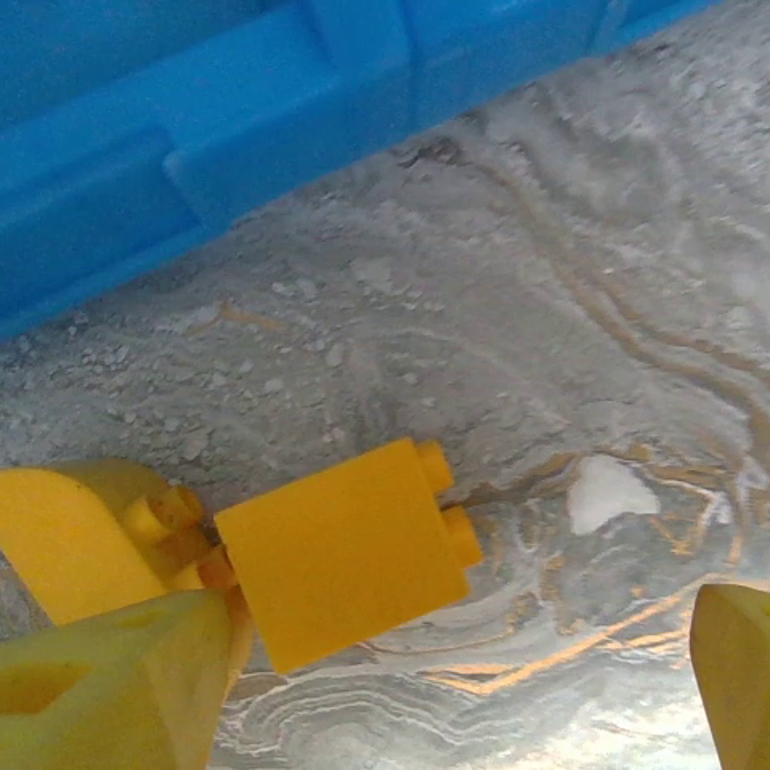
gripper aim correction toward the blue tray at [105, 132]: Left by 5 centimetres, up by 7 centimetres.
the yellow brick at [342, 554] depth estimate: 11 centimetres.
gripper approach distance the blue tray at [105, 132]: 3 centimetres.
